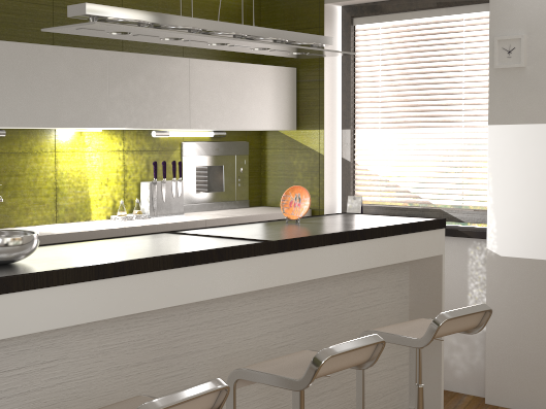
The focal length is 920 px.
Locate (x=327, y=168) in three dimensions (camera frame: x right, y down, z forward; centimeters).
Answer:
(37, -25, 629)

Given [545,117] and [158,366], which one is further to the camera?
[545,117]

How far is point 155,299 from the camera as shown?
3.34 m

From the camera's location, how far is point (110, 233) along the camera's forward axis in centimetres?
493

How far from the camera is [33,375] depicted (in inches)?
125

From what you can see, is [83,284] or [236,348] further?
[236,348]

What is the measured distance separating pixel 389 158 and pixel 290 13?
1228mm

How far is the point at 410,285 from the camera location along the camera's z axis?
513 cm

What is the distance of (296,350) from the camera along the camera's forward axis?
172 inches

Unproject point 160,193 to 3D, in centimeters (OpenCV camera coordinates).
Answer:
(-70, -7, 563)

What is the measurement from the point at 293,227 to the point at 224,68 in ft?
5.33

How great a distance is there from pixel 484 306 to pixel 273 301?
3.07 feet

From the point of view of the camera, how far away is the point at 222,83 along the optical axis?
18.9 ft

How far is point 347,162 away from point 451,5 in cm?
126

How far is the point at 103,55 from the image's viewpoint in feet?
16.4

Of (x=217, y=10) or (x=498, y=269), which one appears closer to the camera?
(x=498, y=269)

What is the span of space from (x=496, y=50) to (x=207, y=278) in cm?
258

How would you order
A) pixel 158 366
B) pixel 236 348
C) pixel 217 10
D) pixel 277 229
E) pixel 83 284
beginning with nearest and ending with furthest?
1. pixel 83 284
2. pixel 158 366
3. pixel 236 348
4. pixel 277 229
5. pixel 217 10

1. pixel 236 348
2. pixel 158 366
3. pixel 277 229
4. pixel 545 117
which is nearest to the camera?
pixel 158 366

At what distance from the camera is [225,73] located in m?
5.78

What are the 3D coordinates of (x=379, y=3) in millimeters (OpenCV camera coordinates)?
(703, -1335, 6093)

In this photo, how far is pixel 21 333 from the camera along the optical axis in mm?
2889

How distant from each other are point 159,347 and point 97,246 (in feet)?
1.57
